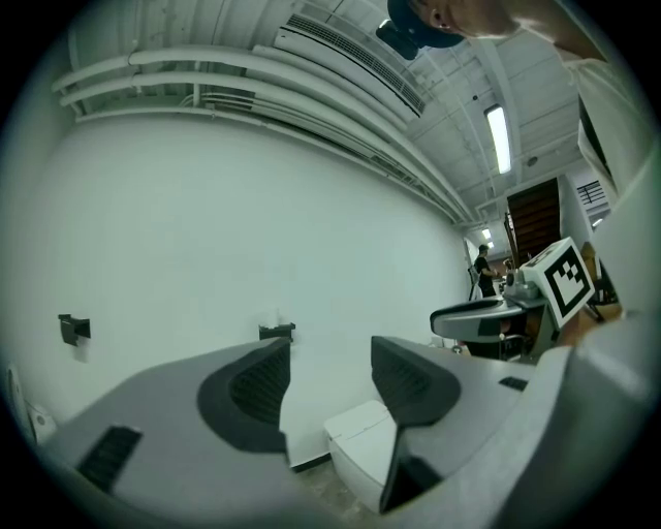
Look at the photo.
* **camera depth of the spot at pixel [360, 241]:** 119 cm
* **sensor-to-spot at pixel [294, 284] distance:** 84 cm
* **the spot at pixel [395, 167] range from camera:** 153 cm
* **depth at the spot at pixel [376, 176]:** 156 cm
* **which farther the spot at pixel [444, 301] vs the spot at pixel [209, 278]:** The spot at pixel [444, 301]
